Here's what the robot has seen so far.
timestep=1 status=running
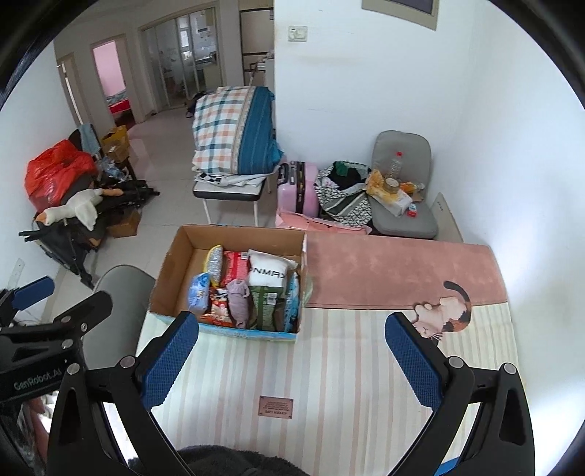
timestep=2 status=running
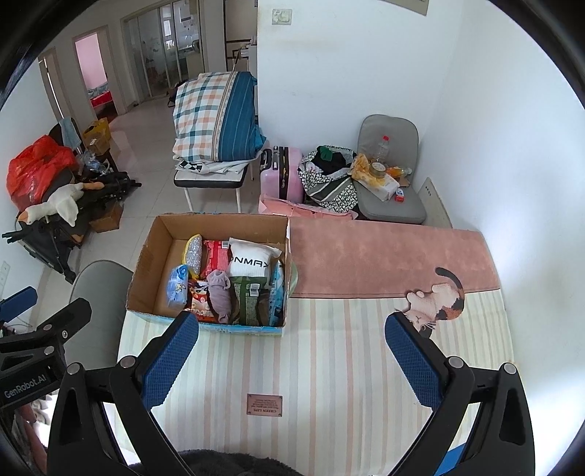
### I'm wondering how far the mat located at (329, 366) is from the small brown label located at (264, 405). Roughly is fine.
About 0.17 meters apart.

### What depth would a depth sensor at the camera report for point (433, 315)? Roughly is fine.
The depth is 0.51 meters.

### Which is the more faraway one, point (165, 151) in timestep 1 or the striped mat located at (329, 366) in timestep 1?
Looks like point (165, 151) in timestep 1.

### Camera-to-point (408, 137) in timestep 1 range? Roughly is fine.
Looks like 1.07 meters.

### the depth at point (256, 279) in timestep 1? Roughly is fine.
0.53 meters, roughly.

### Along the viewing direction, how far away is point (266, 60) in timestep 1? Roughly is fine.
I'd say 1.70 meters.

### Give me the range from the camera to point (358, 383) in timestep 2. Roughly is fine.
Somewhere near 0.43 meters.

